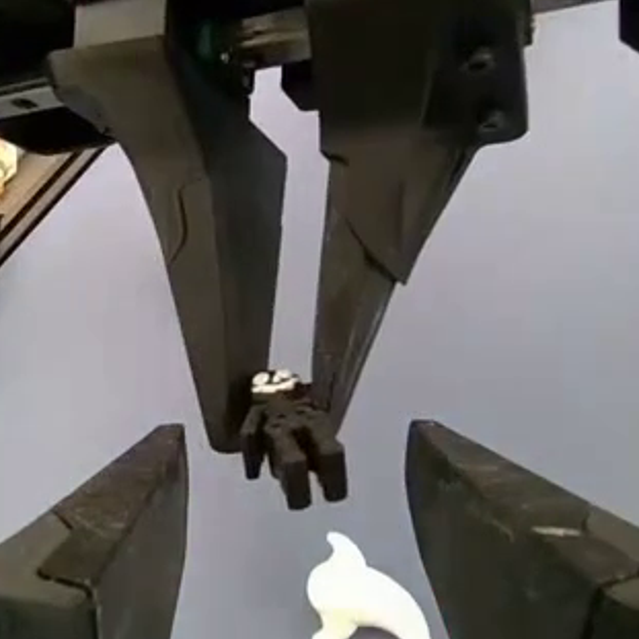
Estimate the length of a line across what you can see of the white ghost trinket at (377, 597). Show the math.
True span ≈ 2.8 cm
Edge pixels: (306, 586), (417, 604)
Apparent span = √((417 - 306)² + (604 - 586)²) = 112 px
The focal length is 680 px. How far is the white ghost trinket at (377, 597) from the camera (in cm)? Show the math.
Distance from the camera = focal length × true span / apparent span = 680 × 2.8 / 112 = 17.0 cm
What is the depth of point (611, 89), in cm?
27.1
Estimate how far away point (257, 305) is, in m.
0.14
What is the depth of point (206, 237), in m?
0.12
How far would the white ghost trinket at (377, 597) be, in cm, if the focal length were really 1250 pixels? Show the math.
Distance from the camera = focal length × true span / apparent span = 1250 × 2.8 / 112 = 31.2 cm
